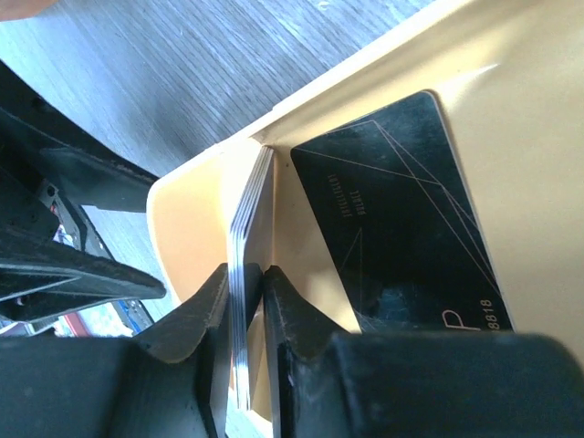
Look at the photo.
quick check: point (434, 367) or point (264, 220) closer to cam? Point (434, 367)
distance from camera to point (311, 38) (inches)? 4.7 inches
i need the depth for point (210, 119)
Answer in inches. 6.8 inches
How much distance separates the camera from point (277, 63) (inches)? 5.2 inches
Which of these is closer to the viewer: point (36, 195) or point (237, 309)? Point (237, 309)
